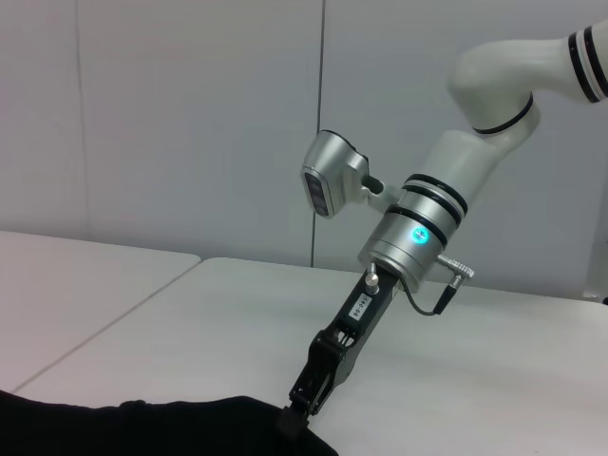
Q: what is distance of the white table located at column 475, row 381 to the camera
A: Approximately 56.8 cm.
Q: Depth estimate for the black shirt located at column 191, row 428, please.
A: Approximately 46.0 cm.
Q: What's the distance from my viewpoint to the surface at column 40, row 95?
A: Approximately 92.9 cm.
